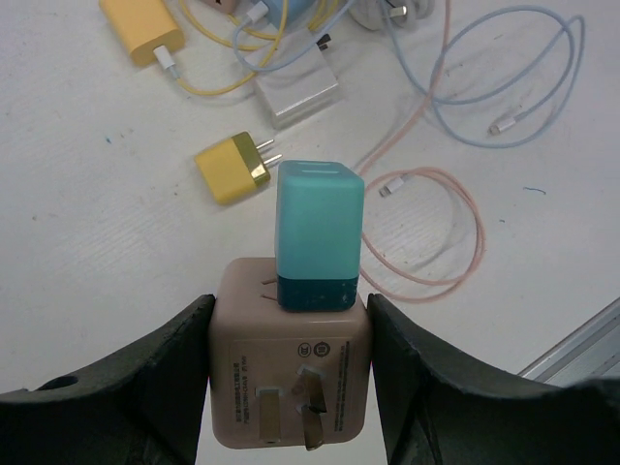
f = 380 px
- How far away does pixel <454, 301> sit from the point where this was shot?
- About 331 mm.
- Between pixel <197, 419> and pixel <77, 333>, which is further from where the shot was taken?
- Pixel <77, 333> sits farther back.
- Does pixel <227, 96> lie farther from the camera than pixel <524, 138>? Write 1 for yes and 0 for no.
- 0
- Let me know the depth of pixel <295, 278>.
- Approximately 116 mm.
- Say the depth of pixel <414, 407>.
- About 80 mm.
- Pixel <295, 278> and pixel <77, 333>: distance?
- Approximately 244 mm.
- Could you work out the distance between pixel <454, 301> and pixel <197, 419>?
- Roughly 272 mm.
